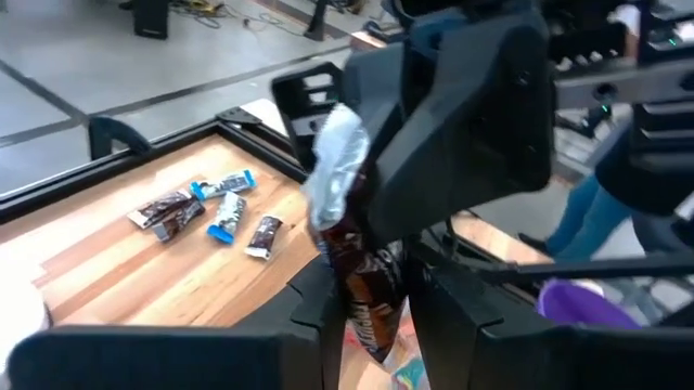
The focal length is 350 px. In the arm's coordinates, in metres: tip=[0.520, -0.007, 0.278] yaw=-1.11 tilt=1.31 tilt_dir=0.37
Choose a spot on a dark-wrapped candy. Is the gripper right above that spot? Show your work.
Dark-wrapped candy: at (363, 275)
Spot straight below the gripper: (381, 259)
Offset right in the picture ≈ -0.010 m
Offset up in the picture ≈ -0.020 m
Picture right, in the arm's axes = (cos(yaw), sin(yaw)) = (cos(-1.11), sin(-1.11)) = (0.445, -0.896)
Picture up, in the arm's axes = (-sin(yaw), cos(yaw)) = (0.896, 0.445)
Move = offset right * picture right + offset up * picture up = -0.010 * (0.445, -0.896) + (-0.020) * (0.896, 0.445) = (-0.022, 0.000) m
Target = tip + move = (0.520, -0.007) + (-0.022, 0.000) = (0.498, -0.007) m
Length of the move = sqrt((-0.022)^2 + 0.000^2) = 0.022 m
Lined up (within 0.02 m)? 0.022 >= 0.02, so no
